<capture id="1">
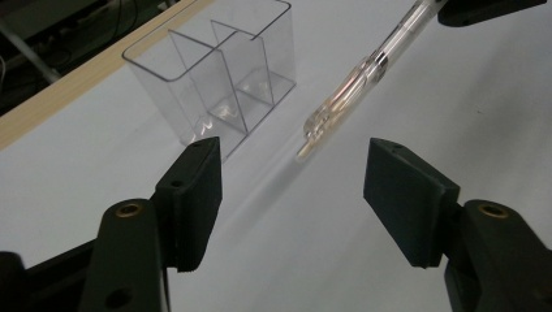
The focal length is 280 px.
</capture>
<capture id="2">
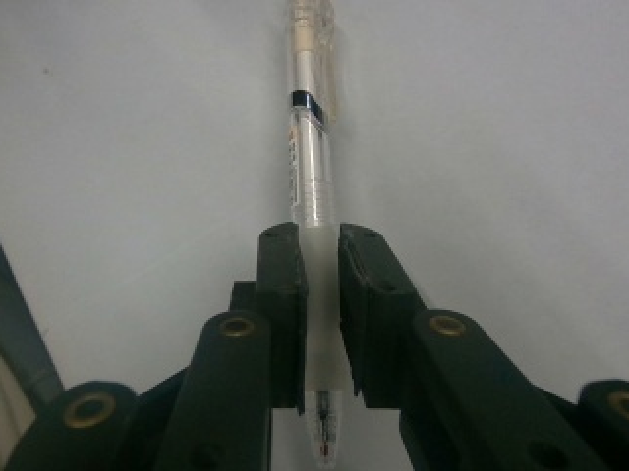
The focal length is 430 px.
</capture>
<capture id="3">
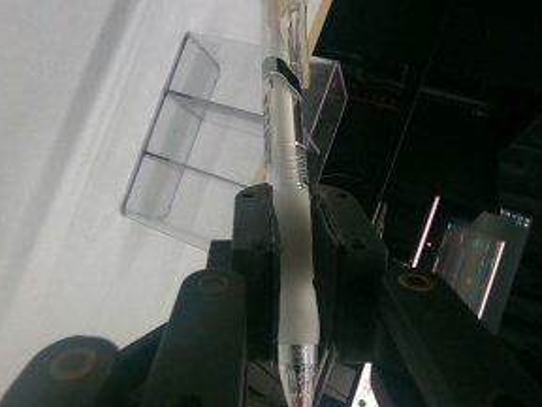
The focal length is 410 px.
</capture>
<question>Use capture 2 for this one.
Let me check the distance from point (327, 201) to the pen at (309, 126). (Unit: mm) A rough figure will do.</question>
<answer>19 mm</answer>
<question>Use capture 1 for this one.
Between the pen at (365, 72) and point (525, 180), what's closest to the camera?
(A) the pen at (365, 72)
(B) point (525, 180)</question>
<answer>A</answer>
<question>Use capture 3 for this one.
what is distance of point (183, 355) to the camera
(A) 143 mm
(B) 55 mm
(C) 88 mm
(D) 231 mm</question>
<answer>B</answer>
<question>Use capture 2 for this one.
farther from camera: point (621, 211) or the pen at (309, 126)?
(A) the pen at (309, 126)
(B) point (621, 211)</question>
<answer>B</answer>
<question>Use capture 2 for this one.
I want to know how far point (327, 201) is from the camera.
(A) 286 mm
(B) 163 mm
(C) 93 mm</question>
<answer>C</answer>
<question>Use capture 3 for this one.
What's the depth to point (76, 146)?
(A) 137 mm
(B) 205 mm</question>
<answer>B</answer>
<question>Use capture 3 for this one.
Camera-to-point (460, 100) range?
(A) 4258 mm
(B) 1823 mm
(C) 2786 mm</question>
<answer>B</answer>
